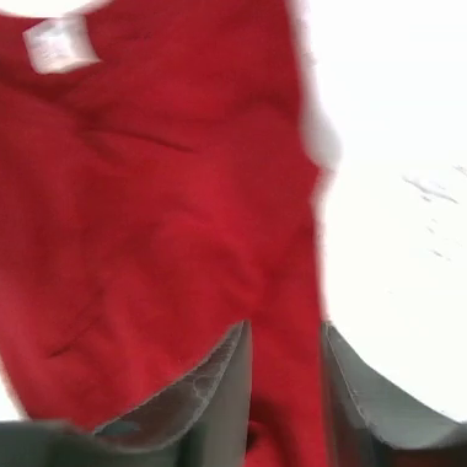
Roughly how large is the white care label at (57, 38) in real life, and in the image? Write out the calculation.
Physical size ≈ 2.6 cm
Edges: (50, 18), (68, 71)
Size in the image = √((68 - 50)² + (71 - 18)²) = 56 px
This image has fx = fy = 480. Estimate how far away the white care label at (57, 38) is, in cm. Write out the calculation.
Distance = focal length × physical size / size in the image = 480 × 2.6 / 56 = 22.3 cm
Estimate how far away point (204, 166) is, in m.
0.224
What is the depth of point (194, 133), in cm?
22.4
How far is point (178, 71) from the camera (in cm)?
21.9
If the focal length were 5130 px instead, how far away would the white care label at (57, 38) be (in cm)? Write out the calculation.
Distance = focal length × physical size / size in the image = 5130 × 2.6 / 56 = 238.2 cm
